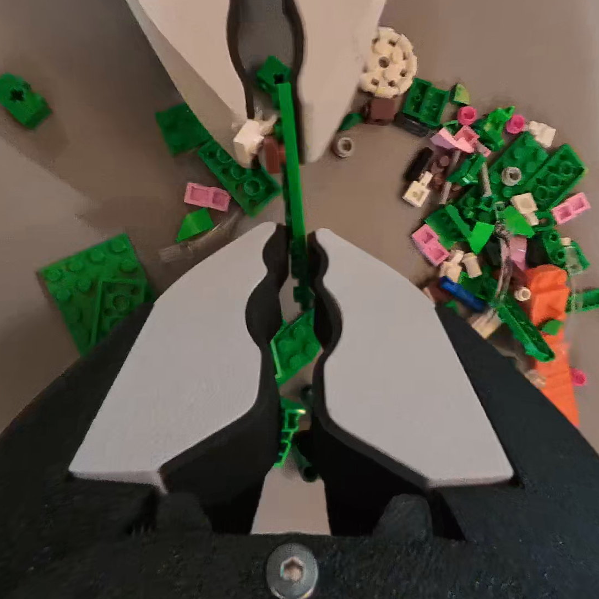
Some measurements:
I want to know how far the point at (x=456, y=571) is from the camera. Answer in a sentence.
The camera is 52mm from the point at (x=456, y=571).

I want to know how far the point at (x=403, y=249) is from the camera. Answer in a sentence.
The camera is 185mm from the point at (x=403, y=249).

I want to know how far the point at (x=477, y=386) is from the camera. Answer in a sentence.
The camera is 79mm from the point at (x=477, y=386).

